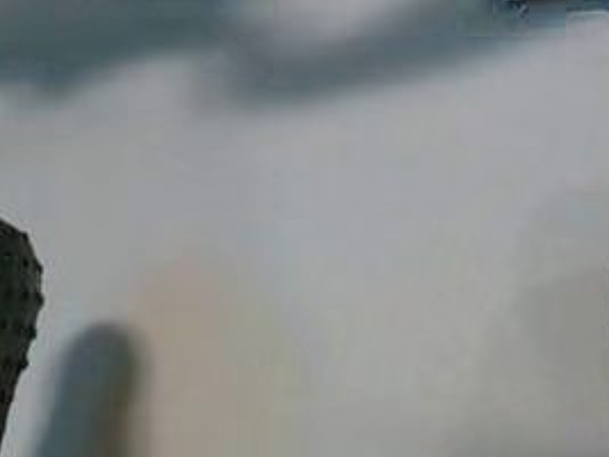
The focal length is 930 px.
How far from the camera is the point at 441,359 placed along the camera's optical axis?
11.3 cm

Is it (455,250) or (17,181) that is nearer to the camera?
(455,250)

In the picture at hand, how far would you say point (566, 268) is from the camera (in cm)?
11.7

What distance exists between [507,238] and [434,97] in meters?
0.031

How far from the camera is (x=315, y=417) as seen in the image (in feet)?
0.368

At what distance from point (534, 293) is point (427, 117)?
36 mm

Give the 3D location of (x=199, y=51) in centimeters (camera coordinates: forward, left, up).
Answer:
(16.8, 1.9, 3.3)

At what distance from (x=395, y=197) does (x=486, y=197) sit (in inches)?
0.50

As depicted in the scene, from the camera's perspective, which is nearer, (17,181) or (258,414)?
(258,414)

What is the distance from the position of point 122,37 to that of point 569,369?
0.109m

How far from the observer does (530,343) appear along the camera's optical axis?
0.112 meters

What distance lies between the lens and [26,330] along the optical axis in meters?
0.097

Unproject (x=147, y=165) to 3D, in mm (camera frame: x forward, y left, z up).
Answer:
(150, 26, 10)

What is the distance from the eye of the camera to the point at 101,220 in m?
0.144

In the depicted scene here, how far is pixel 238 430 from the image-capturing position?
113 mm

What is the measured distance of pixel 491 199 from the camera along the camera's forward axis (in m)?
0.127

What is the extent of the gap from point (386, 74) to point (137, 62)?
49 mm

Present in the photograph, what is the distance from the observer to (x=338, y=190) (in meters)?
0.135

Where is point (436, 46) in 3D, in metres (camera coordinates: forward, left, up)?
(0.151, -0.022, 0.030)

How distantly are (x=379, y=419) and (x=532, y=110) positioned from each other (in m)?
0.053
